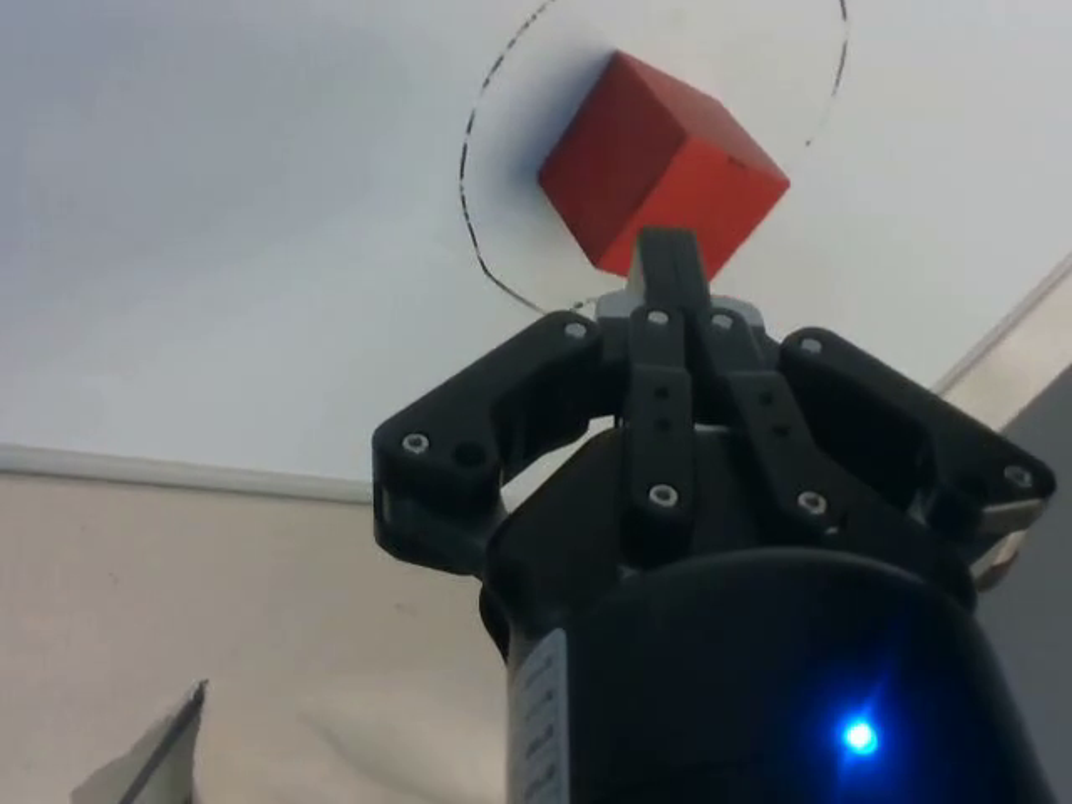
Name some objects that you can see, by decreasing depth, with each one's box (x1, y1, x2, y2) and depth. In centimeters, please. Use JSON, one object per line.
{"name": "white board", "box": [0, 0, 1072, 496], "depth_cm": 32.7}
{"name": "red cube", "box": [539, 52, 789, 278], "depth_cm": 30.1}

